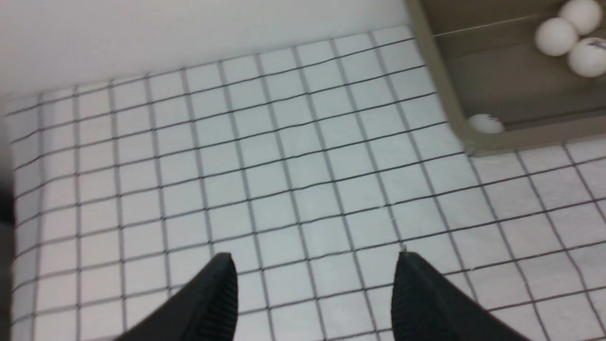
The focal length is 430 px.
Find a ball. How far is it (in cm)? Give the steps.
Pixel: (556, 37)
Edges: (540, 24), (570, 49)
Apparent span = sqrt((570 - 540)^2 + (49 - 24)^2) = 39 px
Real span: about 4.1 cm
Distance from the camera = focal length * real span / apparent span = 430 * 4.1 / 39 = 45.2 cm
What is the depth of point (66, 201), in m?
0.484
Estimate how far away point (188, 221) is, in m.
0.456
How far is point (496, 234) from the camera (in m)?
0.413
